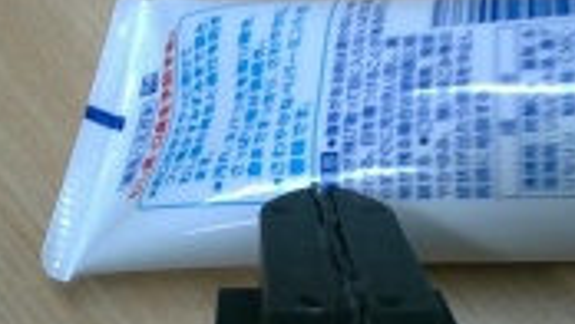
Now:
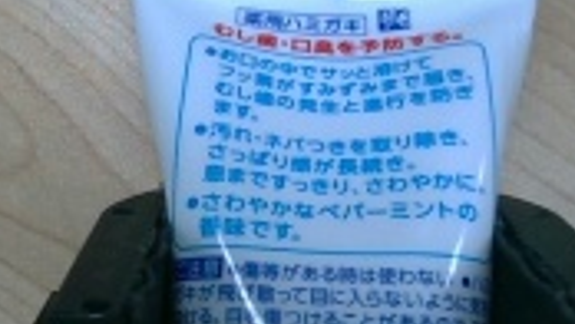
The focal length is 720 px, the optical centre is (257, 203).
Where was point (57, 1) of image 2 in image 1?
out of view
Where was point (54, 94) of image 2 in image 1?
out of view
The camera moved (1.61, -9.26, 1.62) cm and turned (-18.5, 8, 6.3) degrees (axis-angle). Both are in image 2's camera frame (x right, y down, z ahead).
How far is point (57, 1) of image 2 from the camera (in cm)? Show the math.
Match in image 1: out of view, so can't triangulate
Depth by eye ≈ 11.8 cm
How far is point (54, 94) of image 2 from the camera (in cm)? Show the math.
Match in image 1: out of view, so can't triangulate
Depth by eye ≈ 11.6 cm
